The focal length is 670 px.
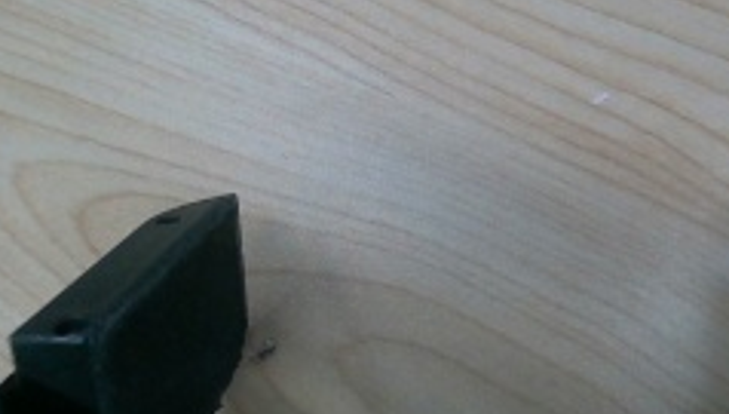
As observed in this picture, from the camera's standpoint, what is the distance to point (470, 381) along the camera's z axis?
98mm

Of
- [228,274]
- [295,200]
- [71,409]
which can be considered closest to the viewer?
[71,409]

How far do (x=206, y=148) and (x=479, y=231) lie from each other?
0.166 ft

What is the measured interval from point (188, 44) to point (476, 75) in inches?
2.21

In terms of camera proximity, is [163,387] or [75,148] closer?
[163,387]

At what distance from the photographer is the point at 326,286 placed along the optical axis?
0.11 metres

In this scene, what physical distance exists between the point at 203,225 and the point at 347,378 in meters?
0.03

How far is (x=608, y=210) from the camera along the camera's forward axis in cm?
10.8

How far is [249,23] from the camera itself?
13.5cm

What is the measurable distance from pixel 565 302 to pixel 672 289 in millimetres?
17

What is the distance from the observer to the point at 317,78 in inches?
4.99

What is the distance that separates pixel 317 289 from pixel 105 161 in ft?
0.15

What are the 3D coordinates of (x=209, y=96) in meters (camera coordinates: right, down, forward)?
(-0.028, -0.020, 0.127)

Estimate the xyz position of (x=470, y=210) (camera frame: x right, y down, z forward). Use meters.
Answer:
(0.018, 0.001, 0.111)

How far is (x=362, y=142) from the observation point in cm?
11.9

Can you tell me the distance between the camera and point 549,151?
0.11 meters

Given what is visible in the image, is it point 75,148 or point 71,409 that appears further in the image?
point 75,148

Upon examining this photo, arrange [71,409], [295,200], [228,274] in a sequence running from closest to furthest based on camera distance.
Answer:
[71,409], [228,274], [295,200]

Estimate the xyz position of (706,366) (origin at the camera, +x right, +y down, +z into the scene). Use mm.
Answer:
(51, 24, 94)

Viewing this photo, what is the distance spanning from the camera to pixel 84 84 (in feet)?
0.43

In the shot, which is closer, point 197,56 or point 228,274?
point 228,274

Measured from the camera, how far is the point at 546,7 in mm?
129
